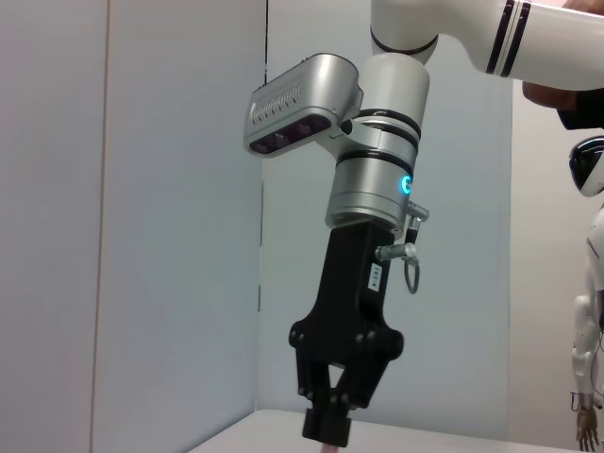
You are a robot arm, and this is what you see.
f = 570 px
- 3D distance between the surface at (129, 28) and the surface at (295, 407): 624 mm
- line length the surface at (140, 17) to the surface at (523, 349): 2279 mm
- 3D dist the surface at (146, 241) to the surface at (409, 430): 475 mm
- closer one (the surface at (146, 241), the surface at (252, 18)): the surface at (146, 241)
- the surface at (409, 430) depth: 848 mm
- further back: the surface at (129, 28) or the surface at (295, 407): the surface at (295, 407)
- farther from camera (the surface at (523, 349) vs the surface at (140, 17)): the surface at (523, 349)
